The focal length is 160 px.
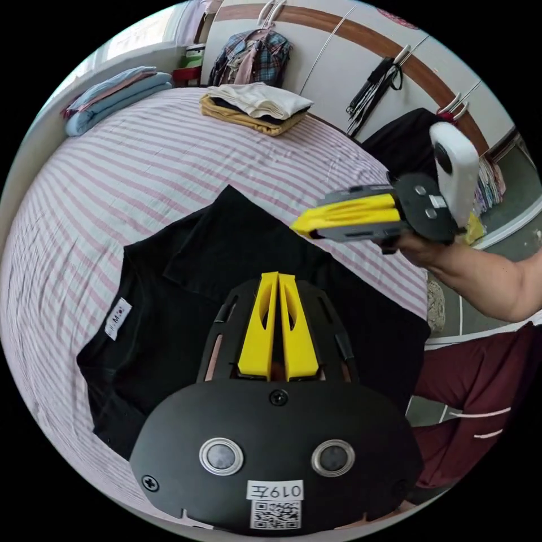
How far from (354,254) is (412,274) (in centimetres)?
31.9

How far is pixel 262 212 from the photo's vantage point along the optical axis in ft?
1.131

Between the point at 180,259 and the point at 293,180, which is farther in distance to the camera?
the point at 293,180

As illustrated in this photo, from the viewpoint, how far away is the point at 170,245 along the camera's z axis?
0.263 meters

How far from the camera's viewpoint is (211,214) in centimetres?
30.6

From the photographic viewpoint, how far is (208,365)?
0.063m

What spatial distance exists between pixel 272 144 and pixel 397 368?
82.6 cm

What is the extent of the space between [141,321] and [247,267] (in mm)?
221

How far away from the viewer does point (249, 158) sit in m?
0.399

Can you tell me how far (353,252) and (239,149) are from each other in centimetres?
45.9

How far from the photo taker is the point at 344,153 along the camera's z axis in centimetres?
55.2

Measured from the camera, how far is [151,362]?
0.206 metres

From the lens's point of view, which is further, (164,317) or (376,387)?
(376,387)

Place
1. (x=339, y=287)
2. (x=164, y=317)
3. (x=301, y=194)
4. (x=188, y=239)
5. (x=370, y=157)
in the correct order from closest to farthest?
1. (x=164, y=317)
2. (x=188, y=239)
3. (x=339, y=287)
4. (x=301, y=194)
5. (x=370, y=157)

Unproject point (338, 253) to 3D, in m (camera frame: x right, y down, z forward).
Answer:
(0.166, -0.055, 0.387)

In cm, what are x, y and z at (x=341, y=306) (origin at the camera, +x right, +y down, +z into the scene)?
(15.3, 7.0, 33.5)

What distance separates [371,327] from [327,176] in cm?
48.2

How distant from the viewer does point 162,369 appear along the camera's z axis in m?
0.210

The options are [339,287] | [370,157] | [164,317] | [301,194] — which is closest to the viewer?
[164,317]

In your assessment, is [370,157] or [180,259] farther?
[370,157]

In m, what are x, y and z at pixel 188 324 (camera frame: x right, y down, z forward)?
(-0.147, 0.085, 0.247)

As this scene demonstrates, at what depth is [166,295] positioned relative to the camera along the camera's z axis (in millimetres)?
244

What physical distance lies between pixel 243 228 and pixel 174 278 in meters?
0.168
